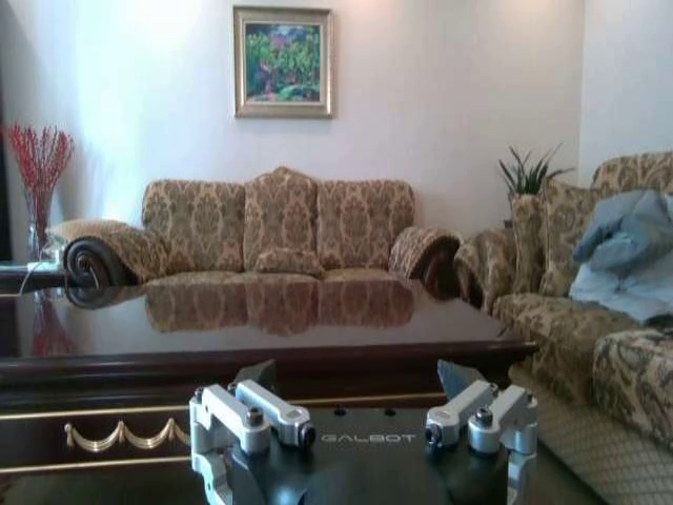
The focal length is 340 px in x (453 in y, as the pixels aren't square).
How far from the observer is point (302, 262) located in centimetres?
215.5

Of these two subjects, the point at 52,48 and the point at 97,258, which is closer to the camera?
the point at 97,258

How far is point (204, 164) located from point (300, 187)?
855mm

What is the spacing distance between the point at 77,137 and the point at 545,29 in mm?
3979

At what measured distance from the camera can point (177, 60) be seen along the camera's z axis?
274.3 cm

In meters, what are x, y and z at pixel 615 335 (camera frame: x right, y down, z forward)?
(0.875, 0.185, 1.071)

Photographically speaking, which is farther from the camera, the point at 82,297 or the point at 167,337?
the point at 82,297

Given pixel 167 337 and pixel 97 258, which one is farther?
pixel 97 258

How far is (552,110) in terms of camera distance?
9.898ft

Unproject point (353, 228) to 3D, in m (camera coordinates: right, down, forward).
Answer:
(0.110, -0.160, 2.574)

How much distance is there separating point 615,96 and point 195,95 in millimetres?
3373

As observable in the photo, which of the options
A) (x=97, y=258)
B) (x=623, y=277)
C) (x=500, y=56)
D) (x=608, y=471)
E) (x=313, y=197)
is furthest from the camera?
(x=500, y=56)

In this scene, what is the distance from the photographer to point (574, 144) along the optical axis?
3.064 m

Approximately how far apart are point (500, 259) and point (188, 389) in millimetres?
1501

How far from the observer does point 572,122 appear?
9.999 feet

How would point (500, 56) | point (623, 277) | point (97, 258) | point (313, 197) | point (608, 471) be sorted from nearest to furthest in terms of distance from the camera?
point (608, 471) → point (623, 277) → point (97, 258) → point (313, 197) → point (500, 56)

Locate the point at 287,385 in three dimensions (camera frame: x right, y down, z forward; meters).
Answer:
(-0.122, 0.228, 0.811)

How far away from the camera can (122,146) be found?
108.16 inches

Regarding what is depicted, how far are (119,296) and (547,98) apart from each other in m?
3.388

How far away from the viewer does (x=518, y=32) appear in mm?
2949

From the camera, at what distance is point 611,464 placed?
41.36 inches

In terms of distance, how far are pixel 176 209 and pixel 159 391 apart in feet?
6.392

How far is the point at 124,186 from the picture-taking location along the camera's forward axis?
9.076 feet
